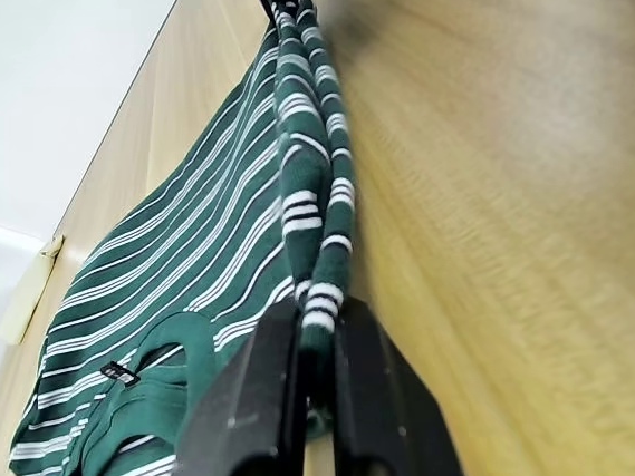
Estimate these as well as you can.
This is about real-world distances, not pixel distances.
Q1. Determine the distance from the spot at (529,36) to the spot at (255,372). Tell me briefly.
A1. 13.3 centimeters

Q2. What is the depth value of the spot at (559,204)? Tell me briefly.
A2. Its depth is about 8.9 centimeters.

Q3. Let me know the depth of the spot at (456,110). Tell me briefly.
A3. Looks like 12.3 centimeters.

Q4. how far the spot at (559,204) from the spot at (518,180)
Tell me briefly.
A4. ~1.4 centimeters

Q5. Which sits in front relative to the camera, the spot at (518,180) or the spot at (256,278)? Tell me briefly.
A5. Should be the spot at (518,180).

